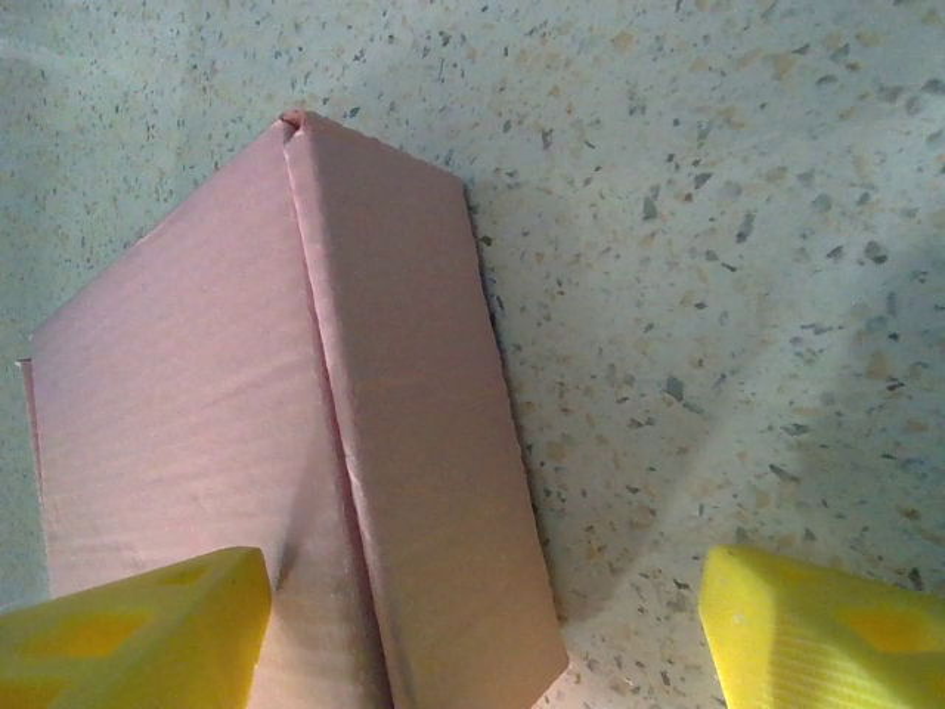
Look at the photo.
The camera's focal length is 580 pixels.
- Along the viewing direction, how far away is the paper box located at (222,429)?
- 10.4 centimetres
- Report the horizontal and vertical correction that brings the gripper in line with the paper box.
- left: 4.7 centimetres, up: 1.5 centimetres
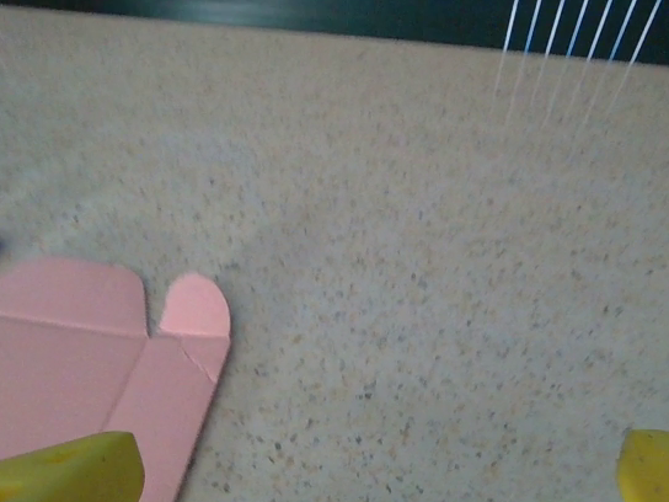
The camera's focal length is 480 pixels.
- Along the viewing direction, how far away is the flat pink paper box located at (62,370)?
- 21.7 centimetres
